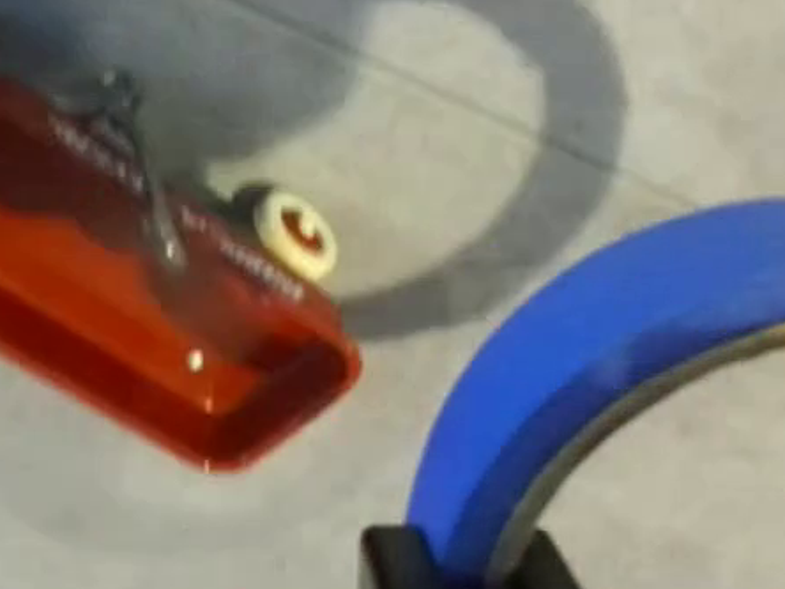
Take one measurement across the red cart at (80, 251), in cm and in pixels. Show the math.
Physical size: about 5.0 cm
Opposite edges: (16, 364), (144, 140)
Apparent size = sqrt((144 - 16)^2 + (364 - 140)^2) = 258 px
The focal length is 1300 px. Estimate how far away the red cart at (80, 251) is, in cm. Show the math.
Depth = focal length * physical size / apparent size = 1300 * 5.0 / 258 = 25.2 cm
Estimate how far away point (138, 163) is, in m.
0.25
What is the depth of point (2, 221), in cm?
25.2
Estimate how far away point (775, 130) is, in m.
0.26
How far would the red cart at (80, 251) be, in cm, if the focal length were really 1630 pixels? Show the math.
Depth = focal length * physical size / apparent size = 1630 * 5.0 / 258 = 31.6 cm
